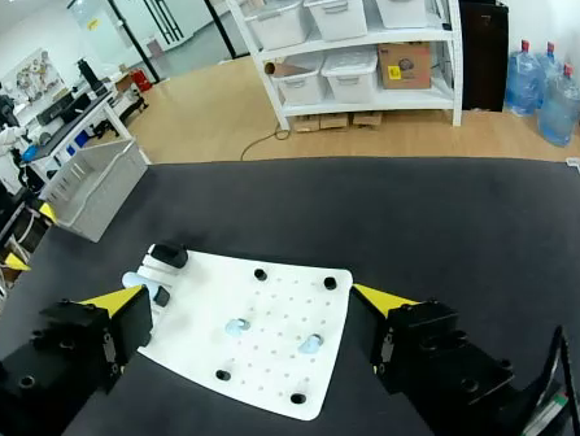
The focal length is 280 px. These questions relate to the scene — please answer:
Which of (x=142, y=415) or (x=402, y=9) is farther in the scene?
(x=402, y=9)

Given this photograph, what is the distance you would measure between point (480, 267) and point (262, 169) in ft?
1.126

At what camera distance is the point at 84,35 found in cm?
296.5

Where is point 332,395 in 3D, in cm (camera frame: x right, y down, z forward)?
(4.4, 16.3, 21.3)

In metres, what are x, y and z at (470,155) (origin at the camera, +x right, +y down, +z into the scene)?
(0.987, -0.309, 1.224)

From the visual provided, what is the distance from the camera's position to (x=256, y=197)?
39.8 cm

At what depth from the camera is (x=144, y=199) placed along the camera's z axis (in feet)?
1.598

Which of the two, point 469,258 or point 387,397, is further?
point 469,258

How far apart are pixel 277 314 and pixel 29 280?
0.670m

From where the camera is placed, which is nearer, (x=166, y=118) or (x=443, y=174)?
(x=443, y=174)

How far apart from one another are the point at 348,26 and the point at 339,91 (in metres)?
0.418

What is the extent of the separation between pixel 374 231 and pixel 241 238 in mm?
169

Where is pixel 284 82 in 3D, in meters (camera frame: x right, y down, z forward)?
(-0.016, -0.809, 1.506)

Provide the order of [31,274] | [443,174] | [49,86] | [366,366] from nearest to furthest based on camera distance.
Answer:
[366,366]
[443,174]
[31,274]
[49,86]

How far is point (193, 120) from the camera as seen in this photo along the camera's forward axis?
7.837ft

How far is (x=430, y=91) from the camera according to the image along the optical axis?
1376 mm

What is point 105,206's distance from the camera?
0.461 metres

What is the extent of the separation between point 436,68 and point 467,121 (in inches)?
18.90

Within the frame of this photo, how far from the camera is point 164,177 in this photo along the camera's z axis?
515 mm

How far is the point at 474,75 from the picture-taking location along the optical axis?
120.2 cm

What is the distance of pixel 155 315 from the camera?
308 millimetres

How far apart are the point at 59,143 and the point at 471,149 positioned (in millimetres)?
2490

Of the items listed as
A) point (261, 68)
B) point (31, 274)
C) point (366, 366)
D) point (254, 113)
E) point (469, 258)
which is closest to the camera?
point (366, 366)
